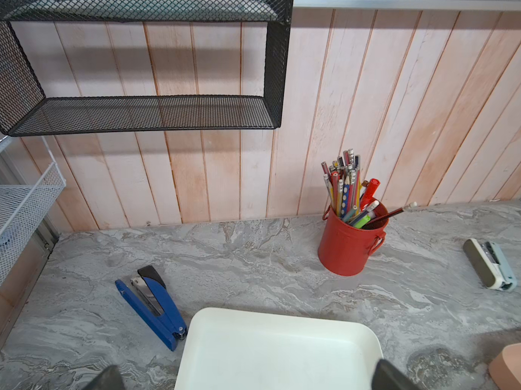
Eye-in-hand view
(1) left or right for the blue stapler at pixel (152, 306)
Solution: left
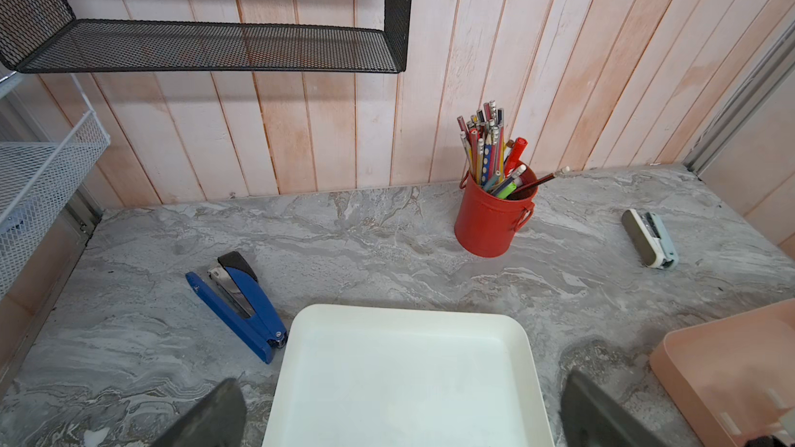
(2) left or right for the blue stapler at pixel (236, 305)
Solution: left
